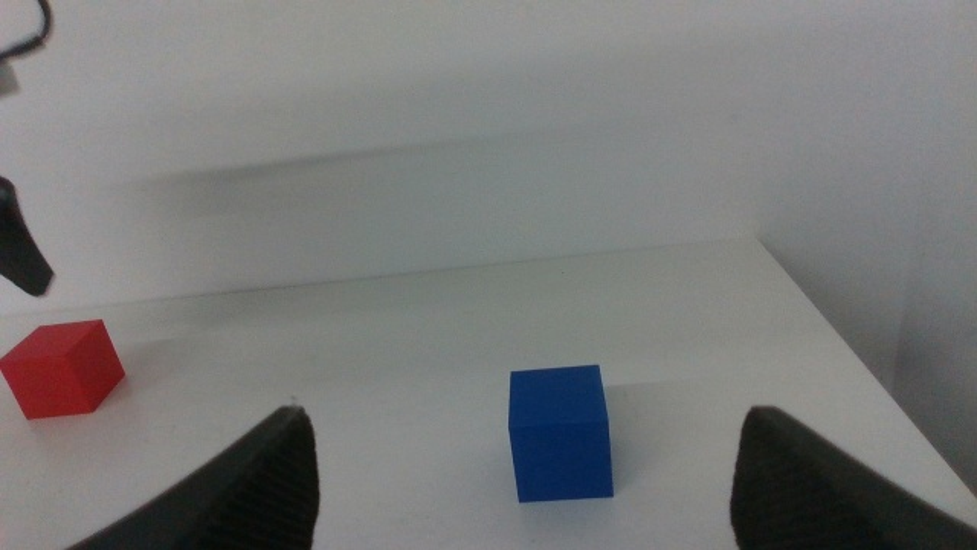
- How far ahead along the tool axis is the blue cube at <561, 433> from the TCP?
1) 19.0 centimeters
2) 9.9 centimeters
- 1
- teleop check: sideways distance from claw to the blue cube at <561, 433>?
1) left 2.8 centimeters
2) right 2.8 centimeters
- 2
